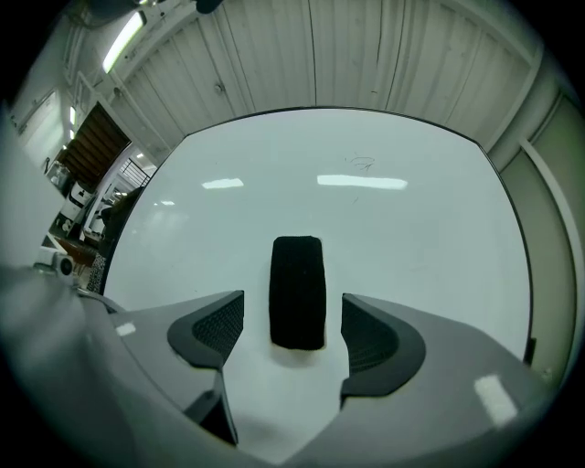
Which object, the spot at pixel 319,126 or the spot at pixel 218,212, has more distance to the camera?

the spot at pixel 319,126

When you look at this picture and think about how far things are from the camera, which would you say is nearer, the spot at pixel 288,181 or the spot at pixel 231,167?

the spot at pixel 288,181

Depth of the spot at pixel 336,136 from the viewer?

0.23 metres

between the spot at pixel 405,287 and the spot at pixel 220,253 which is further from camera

the spot at pixel 220,253

